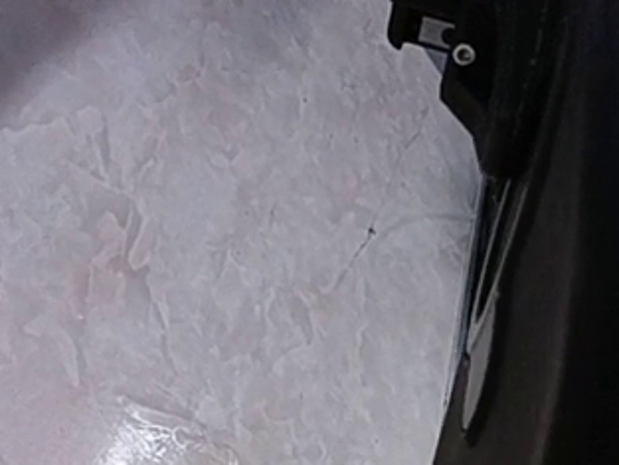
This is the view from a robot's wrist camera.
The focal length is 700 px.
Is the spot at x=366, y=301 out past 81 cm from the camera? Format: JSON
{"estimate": false}
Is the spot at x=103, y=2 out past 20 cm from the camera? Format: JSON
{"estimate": true}
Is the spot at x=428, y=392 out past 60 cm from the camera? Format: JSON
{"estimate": false}
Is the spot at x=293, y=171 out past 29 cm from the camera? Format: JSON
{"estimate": true}
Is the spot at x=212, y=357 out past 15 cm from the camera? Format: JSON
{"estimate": true}
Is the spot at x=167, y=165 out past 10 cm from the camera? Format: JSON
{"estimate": true}
